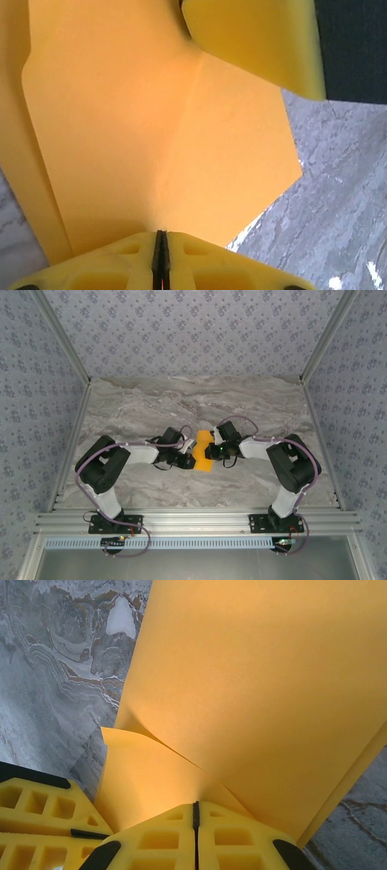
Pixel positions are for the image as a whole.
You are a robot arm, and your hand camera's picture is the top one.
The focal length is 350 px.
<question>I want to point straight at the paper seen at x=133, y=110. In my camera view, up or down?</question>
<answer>up</answer>
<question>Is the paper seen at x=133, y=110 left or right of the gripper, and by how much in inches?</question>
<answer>0.3 to the left</answer>
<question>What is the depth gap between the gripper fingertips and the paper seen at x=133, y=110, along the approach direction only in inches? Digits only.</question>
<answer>0.6</answer>
